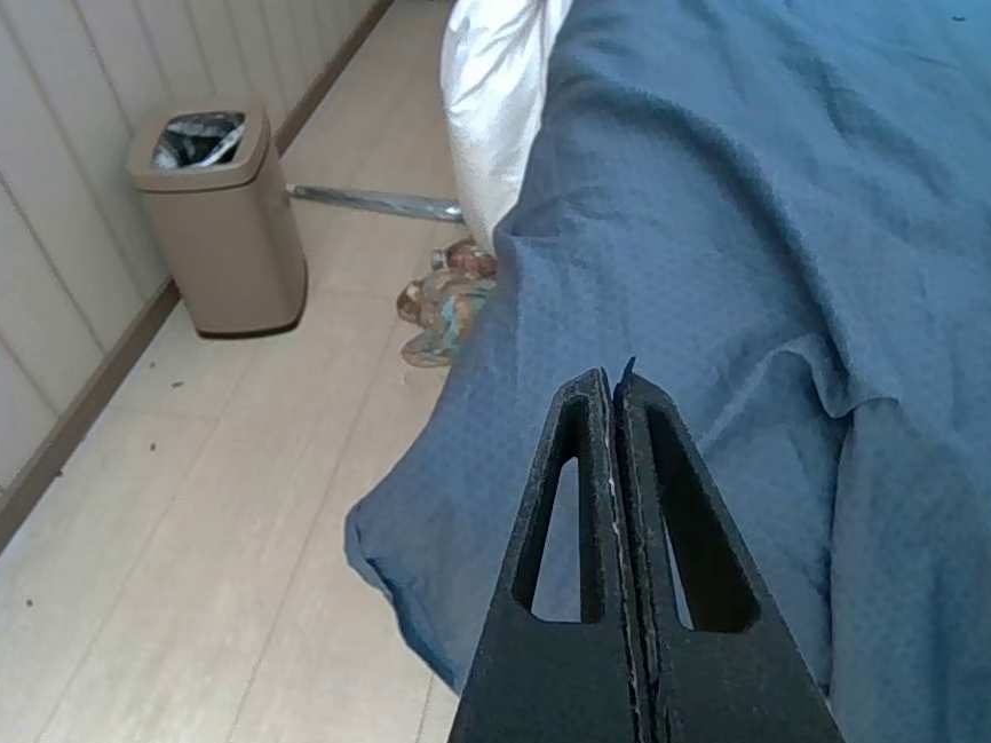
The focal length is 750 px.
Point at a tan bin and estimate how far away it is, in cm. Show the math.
Position in the image: (220, 215)
Endpoints: (185, 103), (252, 334)
Size in the image = √((252 - 185)² + (334 - 103)²) = 241 px
Actual size ≈ 33.4 cm
Distance from the camera = focal length × actual size / size in the image = 750 × 33.4 / 241 = 103.9 cm
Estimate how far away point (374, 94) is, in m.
1.618
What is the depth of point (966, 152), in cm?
45.8
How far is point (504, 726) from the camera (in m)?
0.070
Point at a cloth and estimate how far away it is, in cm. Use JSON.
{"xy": [825, 224], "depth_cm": 36.0}
